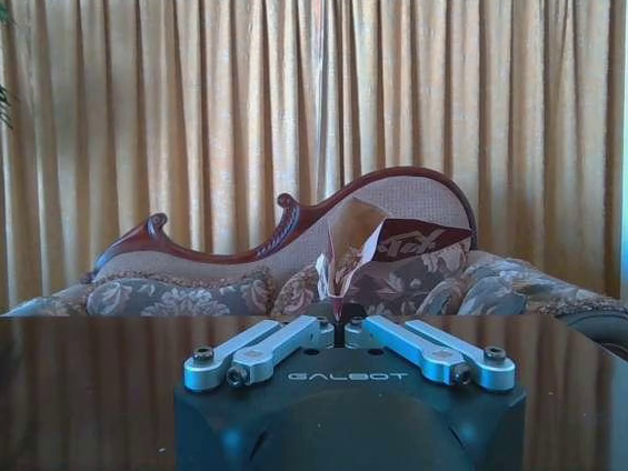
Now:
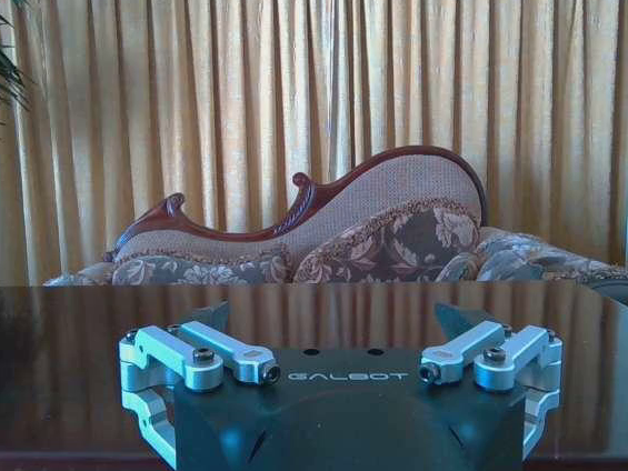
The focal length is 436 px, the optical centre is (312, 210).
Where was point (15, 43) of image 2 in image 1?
[2, 61]
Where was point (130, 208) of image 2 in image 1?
[115, 227]
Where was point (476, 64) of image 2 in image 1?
[466, 85]
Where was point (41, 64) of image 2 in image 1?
[29, 82]
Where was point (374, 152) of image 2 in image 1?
[363, 173]
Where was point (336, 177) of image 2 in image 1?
[324, 197]
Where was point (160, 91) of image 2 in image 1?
[148, 110]
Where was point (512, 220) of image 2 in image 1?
[505, 243]
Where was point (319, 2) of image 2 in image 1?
[309, 22]
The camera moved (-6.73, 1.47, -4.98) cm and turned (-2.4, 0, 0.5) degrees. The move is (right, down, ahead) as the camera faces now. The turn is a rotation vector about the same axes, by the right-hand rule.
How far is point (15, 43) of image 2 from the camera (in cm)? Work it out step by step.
In image 1: (2, 61)
Lens distortion: small
With the camera's turn undone = (2, 61) rotated by (2.4, 0, -0.5) degrees = (-4, 43)
Parallax in x = -4 - 15 = -19 px
Pixels from centre = -4 - 312 = -316 px
Depth = (focal length · move right - pixels from centre · move ahead) / parallax = (436 · (-6.73) - (-316) · (-4.98)) / (-19) = (-2934.28 - 1573.68) / (-19) = -4507.96 / (-19) = 237.3 cm
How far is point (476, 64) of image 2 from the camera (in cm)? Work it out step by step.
In image 1: (466, 85)
Lens distortion: small
With the camera's turn undone = (466, 85) rotated by (2.4, 0, -0.5) degrees = (467, 64)
Parallax in x = 467 - 476 = -9 px, too small to triangulate
Estimated depth ≈ 239.1 cm
